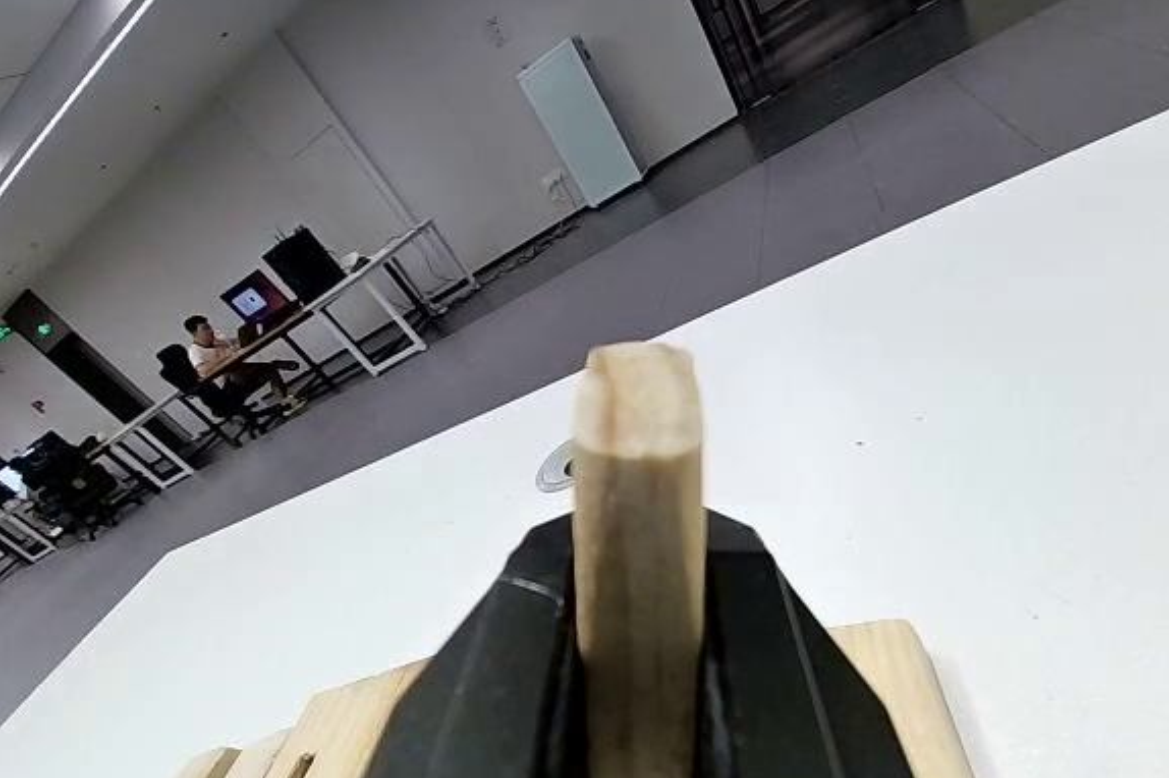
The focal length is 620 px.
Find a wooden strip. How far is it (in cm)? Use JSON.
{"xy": [638, 434], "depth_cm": 6.2}
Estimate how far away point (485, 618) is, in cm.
6.6
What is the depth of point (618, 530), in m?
0.062
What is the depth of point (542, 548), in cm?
7.4
